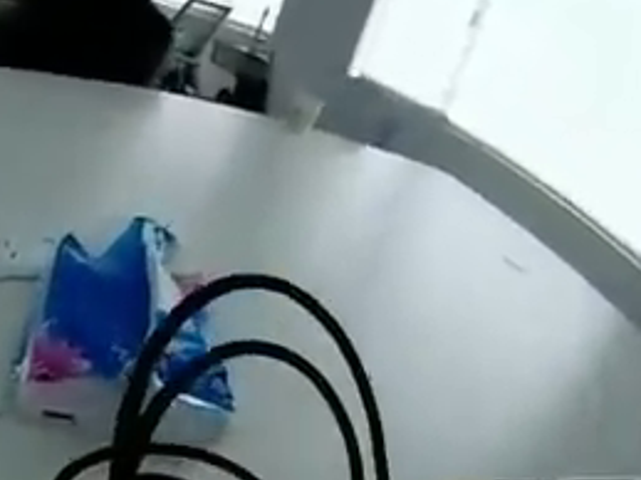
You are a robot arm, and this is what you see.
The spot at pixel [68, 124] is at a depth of 22in.
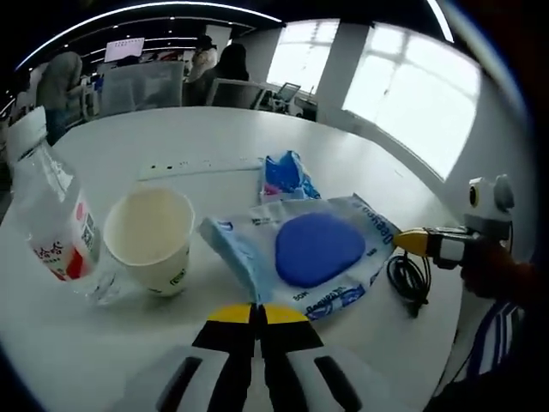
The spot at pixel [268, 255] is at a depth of 6in.
